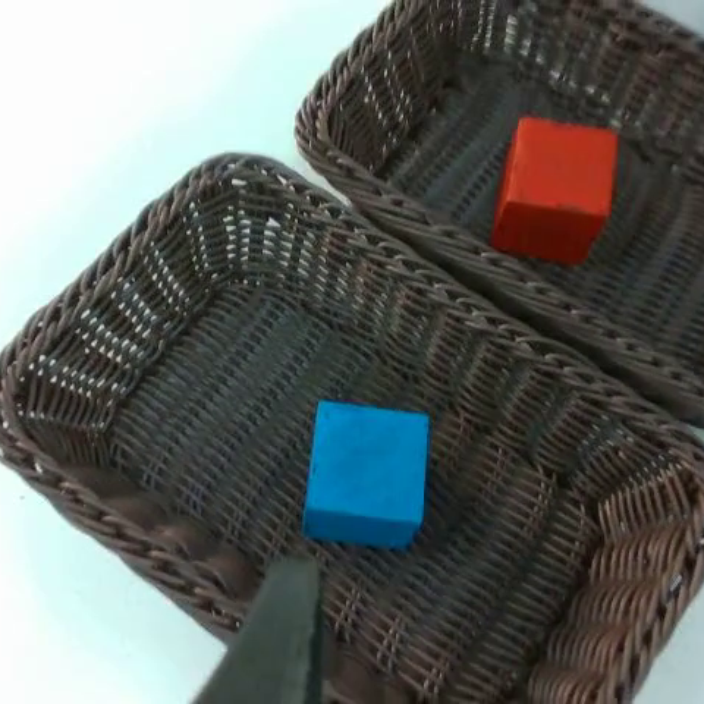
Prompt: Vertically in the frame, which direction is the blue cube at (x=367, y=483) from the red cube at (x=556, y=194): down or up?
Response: down

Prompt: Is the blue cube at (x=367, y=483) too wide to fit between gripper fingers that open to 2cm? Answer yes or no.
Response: yes

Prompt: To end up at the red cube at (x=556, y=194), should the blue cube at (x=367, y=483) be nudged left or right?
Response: right

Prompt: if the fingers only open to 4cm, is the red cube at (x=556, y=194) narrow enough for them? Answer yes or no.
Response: no

